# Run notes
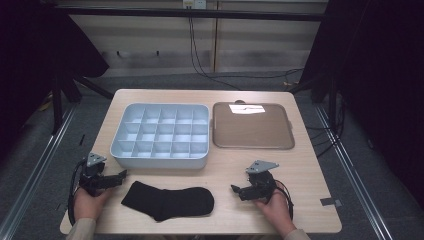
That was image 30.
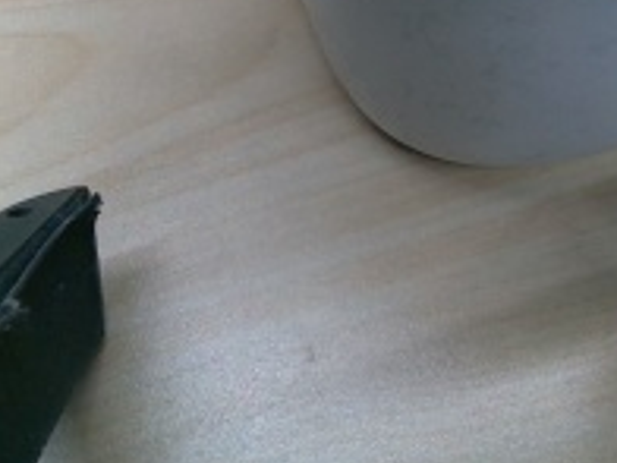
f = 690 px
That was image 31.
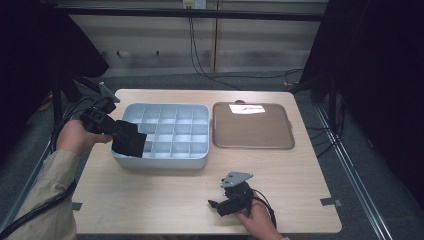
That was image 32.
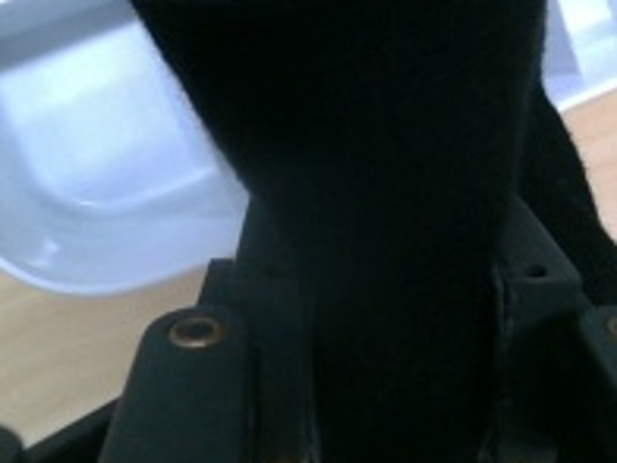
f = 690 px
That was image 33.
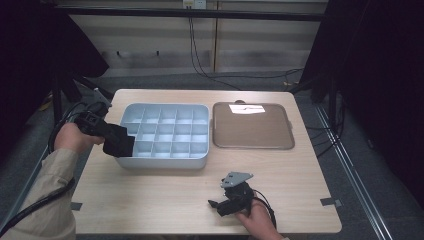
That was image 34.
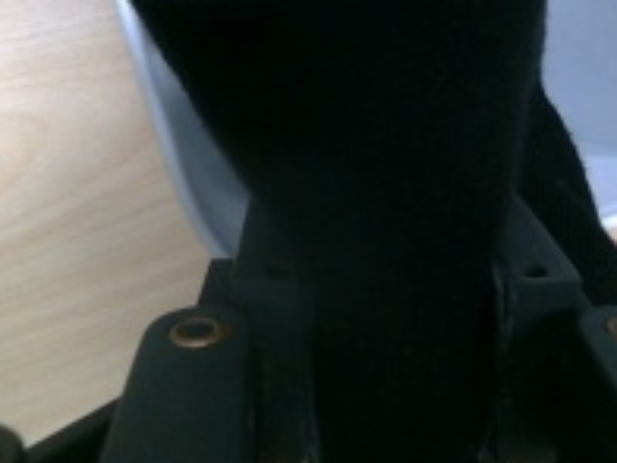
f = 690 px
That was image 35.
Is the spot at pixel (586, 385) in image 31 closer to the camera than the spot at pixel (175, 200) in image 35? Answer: Yes
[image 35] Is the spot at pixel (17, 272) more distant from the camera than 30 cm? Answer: No
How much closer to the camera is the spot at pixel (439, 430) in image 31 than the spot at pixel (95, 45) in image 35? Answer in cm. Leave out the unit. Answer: 10.2
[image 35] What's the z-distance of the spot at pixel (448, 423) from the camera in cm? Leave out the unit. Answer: 8.6
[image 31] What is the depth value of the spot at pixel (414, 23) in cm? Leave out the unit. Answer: 8.2
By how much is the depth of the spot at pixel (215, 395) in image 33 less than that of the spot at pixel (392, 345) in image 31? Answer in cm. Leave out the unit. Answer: 3.5
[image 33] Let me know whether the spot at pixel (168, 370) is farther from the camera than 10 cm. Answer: No
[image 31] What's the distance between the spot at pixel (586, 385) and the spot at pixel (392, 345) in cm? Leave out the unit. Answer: 2.8
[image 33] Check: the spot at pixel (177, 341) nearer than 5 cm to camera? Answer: No
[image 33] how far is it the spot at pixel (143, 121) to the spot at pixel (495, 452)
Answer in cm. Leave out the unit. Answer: 18.4
